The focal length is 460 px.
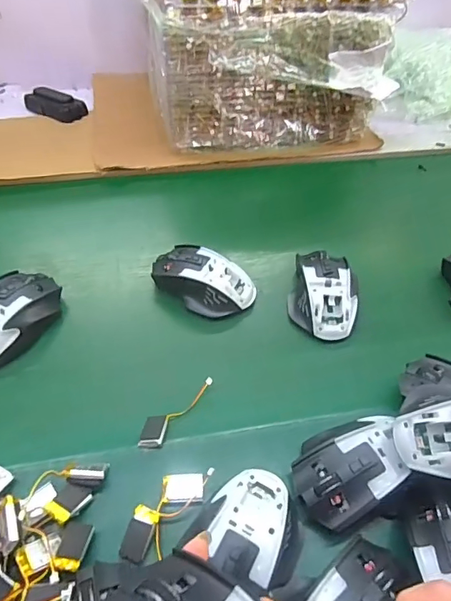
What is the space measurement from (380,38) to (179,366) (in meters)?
0.494

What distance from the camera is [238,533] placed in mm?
322

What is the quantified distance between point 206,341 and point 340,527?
8.57 inches

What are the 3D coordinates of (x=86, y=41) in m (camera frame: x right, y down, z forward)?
(-0.237, -0.445, 0.778)

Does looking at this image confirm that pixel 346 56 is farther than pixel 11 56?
No

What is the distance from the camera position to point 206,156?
0.654 metres

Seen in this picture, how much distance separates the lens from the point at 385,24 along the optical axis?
58.2 centimetres

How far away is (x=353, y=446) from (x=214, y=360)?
167mm

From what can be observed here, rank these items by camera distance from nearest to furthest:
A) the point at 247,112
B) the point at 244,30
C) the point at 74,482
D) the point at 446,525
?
the point at 446,525
the point at 74,482
the point at 244,30
the point at 247,112

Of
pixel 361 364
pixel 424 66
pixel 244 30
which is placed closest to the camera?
pixel 361 364

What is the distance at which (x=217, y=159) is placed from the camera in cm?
65.7

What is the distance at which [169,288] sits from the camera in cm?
51.9

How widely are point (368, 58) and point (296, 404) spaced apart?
1.538 ft

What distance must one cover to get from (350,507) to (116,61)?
78.5 cm

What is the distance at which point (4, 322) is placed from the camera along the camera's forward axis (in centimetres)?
44.6

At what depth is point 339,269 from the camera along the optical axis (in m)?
0.498

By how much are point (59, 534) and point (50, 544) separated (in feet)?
0.041

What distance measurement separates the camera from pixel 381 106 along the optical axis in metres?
0.796

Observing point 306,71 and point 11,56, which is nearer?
point 306,71

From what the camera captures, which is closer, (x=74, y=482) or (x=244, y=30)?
(x=74, y=482)

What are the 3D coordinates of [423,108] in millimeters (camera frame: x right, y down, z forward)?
(338, -329, 769)

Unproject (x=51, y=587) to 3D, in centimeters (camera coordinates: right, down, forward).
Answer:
(-11.3, 18.7, 30.8)

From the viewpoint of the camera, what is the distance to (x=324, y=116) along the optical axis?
66.3 centimetres
